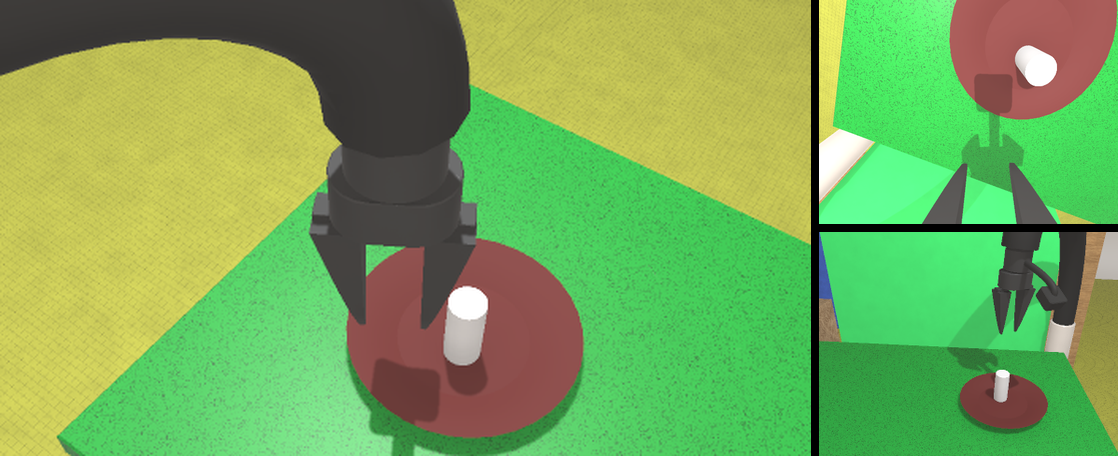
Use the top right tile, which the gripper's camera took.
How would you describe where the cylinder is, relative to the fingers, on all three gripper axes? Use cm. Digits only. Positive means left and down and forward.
[-5, -7, 6]

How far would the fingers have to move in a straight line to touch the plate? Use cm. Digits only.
18

